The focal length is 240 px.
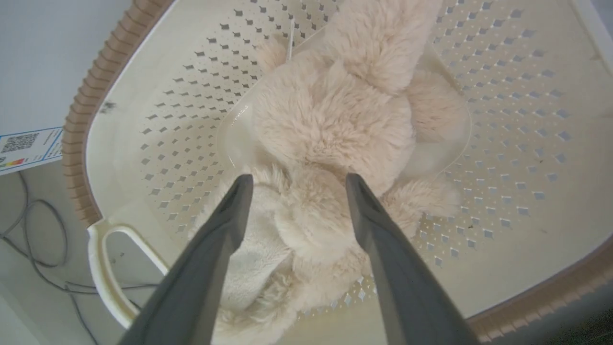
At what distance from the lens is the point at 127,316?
5.57 inches

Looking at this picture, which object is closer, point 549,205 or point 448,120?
point 549,205

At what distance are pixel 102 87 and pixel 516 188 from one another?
0.27 meters

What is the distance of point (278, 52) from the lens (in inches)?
8.09

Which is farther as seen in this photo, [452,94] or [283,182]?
[452,94]

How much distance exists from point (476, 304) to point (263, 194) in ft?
0.46

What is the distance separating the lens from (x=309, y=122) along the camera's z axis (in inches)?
5.63

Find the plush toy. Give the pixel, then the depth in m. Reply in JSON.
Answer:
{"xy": [330, 109], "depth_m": 0.140}

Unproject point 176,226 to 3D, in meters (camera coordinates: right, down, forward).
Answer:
(-0.112, 0.052, 0.205)

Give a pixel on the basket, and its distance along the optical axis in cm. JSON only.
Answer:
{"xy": [182, 96], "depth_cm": 18.5}

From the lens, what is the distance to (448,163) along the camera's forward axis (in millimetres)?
221

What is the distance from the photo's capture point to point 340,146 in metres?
0.14

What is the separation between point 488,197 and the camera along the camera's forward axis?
175 millimetres

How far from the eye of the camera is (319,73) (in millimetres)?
146

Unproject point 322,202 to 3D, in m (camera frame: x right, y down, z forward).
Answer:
(0.010, 0.020, 0.135)

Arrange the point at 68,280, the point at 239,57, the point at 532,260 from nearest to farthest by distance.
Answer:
the point at 532,260 → the point at 239,57 → the point at 68,280

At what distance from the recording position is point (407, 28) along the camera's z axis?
0.13 meters

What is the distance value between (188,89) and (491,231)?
0.24 m

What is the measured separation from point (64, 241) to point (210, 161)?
37.1 cm
